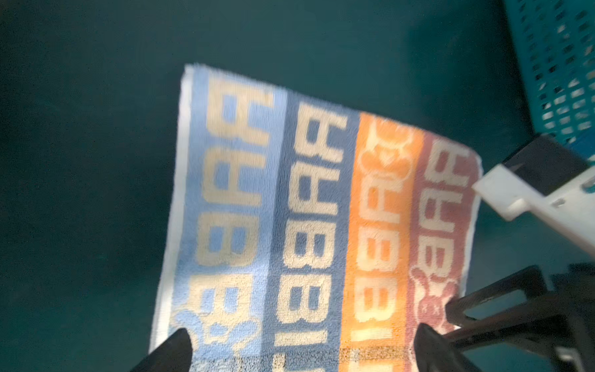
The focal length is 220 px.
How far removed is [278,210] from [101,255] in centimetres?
11.3

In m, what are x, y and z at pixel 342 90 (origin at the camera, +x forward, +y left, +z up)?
(0.195, -0.039, 0.077)

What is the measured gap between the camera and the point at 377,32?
21.1cm

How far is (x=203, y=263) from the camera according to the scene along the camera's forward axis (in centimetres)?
15.0

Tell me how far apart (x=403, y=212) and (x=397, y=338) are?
4.02 inches

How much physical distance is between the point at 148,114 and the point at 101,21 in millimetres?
61

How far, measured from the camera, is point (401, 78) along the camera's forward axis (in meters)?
0.21

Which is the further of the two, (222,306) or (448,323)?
(448,323)

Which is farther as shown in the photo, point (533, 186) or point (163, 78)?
point (163, 78)

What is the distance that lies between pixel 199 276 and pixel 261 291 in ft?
0.14

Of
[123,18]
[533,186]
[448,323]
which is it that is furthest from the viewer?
[448,323]

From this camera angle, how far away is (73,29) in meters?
0.14

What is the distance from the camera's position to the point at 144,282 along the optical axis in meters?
0.14

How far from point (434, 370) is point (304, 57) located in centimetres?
19.9

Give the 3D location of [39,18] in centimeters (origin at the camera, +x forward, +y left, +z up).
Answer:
(14.0, 15.5, 9.4)

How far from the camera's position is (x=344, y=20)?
0.662 feet

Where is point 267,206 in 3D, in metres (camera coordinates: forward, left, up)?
(0.165, 0.022, -0.015)

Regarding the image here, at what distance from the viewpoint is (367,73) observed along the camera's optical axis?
8.01 inches

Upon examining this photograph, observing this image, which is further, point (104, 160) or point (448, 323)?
point (448, 323)

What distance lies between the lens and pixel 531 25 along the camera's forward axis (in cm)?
24.0

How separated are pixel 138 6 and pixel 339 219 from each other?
200mm

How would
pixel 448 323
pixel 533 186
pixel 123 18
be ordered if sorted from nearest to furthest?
pixel 533 186
pixel 123 18
pixel 448 323

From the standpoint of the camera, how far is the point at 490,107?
0.25m
